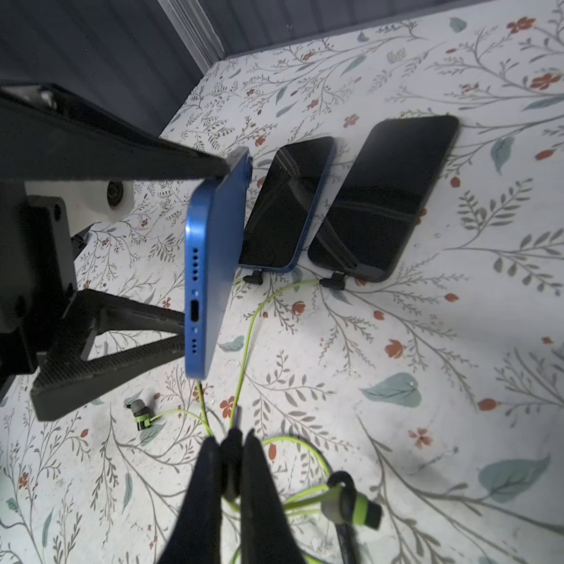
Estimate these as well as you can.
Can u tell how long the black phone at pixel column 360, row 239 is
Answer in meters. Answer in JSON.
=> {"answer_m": 0.149}
